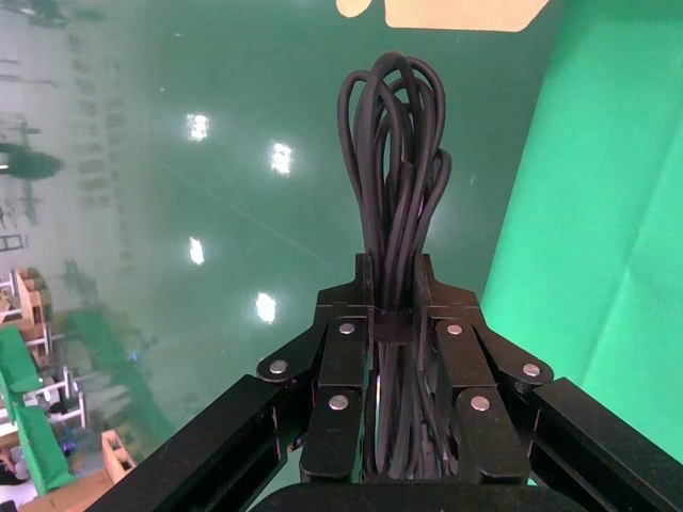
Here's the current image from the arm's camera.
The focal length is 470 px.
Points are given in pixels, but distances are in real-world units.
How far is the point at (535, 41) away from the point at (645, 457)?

387 mm

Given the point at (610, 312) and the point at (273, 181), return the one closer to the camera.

the point at (610, 312)

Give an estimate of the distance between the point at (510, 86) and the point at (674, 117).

132 mm

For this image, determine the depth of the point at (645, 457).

80 mm

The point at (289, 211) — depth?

660 mm

